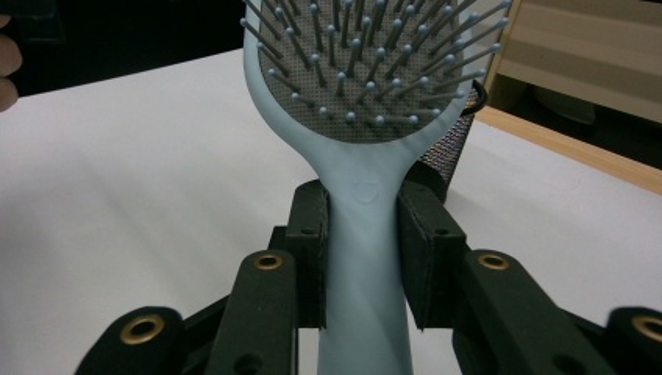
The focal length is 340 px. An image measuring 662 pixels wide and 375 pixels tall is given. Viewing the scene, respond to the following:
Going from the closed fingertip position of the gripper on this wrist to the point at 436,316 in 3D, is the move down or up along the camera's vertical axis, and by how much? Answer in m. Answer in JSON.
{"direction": "down", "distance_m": 0.022}

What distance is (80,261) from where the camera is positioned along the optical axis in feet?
0.75

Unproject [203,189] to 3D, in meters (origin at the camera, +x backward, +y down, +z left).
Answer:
(-0.293, 0.002, 0.109)

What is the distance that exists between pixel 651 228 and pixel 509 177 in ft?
0.37

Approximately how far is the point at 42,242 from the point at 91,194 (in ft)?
0.17

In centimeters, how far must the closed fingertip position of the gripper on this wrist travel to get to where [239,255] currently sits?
15.4

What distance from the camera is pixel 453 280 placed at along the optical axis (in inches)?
2.87

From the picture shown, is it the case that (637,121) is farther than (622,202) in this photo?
Yes

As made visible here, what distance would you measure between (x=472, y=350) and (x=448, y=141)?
7.26 inches

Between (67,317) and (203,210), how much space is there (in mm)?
109

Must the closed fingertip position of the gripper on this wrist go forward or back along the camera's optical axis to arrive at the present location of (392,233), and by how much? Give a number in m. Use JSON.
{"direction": "back", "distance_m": 0.024}

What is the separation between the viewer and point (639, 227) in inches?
10.99

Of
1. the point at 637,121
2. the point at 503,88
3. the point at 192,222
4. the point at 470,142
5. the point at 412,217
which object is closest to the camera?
the point at 412,217

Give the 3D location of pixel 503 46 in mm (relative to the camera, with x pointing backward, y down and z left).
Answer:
(-1298, -543, -666)

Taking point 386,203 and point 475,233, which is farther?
point 475,233

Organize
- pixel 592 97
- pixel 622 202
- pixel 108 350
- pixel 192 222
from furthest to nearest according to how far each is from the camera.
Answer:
pixel 592 97
pixel 622 202
pixel 192 222
pixel 108 350

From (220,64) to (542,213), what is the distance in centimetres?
46.4

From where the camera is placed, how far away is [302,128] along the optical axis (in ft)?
0.29

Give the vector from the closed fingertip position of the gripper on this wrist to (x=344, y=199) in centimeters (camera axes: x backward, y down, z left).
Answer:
(2.6, -0.3, 0.5)

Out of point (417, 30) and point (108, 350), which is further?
point (417, 30)

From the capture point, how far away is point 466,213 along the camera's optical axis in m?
0.28

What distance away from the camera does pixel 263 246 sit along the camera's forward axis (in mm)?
248

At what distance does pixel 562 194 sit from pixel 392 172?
0.29 metres

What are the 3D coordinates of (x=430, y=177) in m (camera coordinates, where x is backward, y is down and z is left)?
(-0.251, -0.007, -0.074)

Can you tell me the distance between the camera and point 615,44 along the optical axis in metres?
1.06

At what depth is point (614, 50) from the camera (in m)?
1.07

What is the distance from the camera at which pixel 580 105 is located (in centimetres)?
161.6
